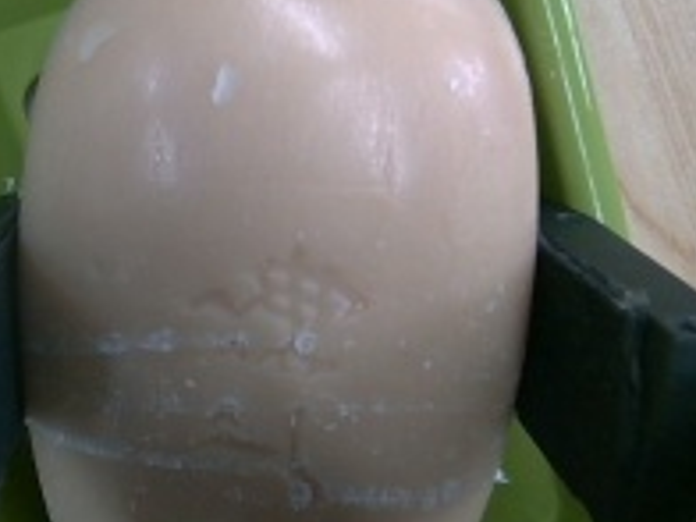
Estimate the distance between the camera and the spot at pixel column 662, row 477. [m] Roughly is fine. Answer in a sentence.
The spot at pixel column 662, row 477 sits about 0.08 m away.
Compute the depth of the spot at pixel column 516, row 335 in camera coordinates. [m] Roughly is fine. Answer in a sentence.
The camera is 0.09 m from the spot at pixel column 516, row 335.
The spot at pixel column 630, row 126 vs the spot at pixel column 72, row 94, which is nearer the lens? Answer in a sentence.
It looks like the spot at pixel column 72, row 94 is nearer.
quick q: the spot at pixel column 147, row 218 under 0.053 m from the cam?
No
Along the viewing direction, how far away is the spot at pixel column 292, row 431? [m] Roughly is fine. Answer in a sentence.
I'd say 0.08 m.
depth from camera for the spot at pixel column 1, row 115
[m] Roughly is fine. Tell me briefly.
0.11 m from the camera.
